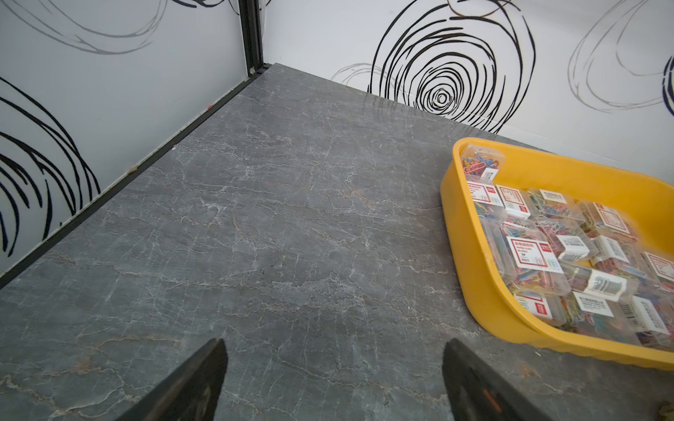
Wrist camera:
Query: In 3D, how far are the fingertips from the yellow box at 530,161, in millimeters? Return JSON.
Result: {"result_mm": 393}
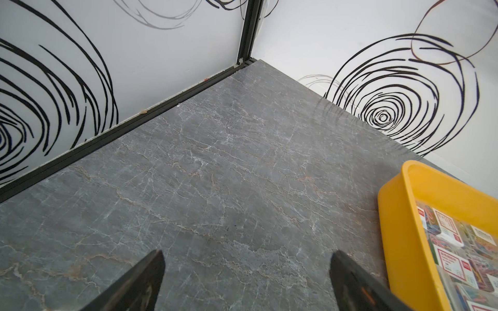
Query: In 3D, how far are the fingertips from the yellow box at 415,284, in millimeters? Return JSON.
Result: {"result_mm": 217}
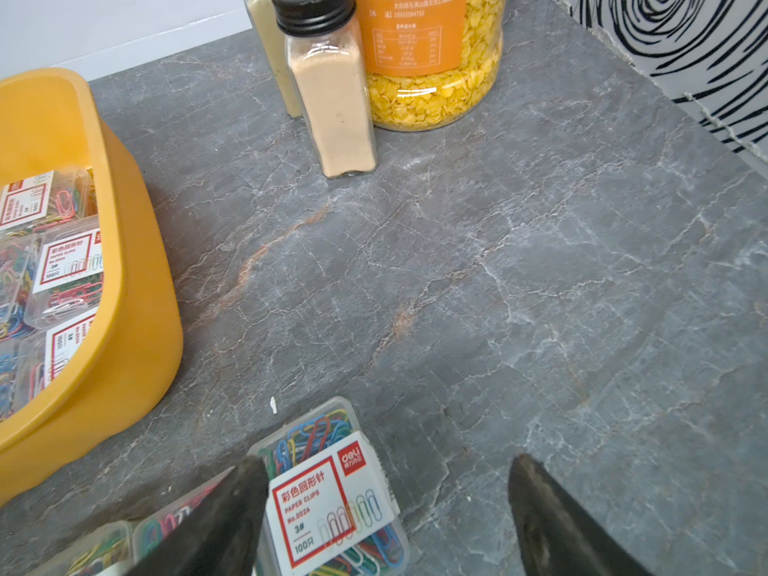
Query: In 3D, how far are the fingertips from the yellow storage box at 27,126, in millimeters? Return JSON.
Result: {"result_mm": 330}
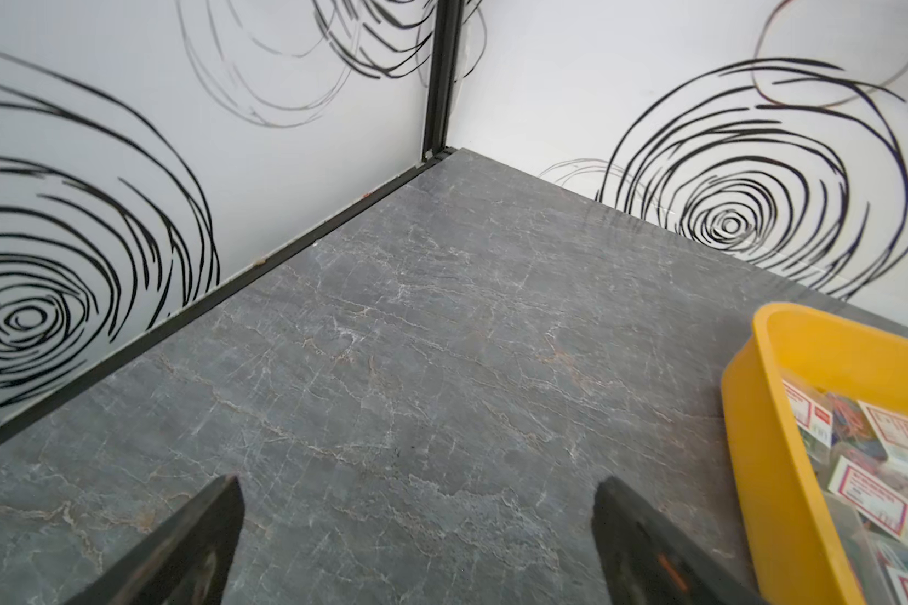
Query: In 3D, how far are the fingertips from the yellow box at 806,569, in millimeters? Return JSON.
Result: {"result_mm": 217}
